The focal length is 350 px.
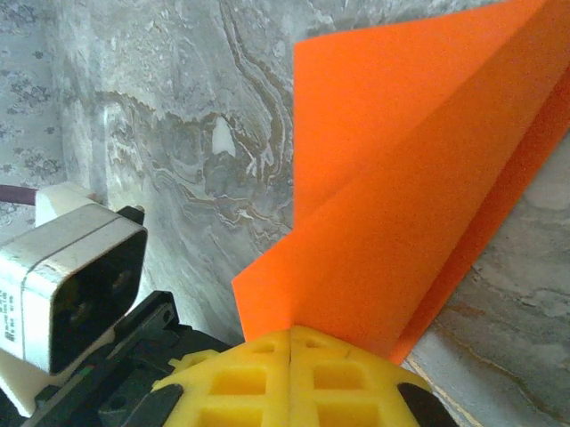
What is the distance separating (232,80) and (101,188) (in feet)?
0.964

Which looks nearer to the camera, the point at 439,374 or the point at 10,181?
the point at 439,374

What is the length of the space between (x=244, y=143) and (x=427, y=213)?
0.092m

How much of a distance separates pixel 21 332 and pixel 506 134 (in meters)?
0.134

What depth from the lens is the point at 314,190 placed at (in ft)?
0.371

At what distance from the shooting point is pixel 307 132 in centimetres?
11.3

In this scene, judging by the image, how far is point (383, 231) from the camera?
80mm

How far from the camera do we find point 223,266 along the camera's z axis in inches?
7.13

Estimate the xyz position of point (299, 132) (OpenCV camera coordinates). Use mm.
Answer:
(4, -27, 116)

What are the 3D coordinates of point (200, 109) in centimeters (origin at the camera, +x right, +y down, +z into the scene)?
(-4.3, -5.2, 17.4)

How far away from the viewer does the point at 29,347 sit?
101 mm

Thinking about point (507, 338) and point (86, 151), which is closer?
point (507, 338)

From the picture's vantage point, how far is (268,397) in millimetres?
60

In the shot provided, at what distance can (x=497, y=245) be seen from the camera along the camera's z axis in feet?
0.252

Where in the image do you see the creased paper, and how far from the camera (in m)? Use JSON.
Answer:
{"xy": [419, 177], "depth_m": 0.076}

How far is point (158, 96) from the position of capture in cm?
21.5

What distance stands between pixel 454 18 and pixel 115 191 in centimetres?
33.3
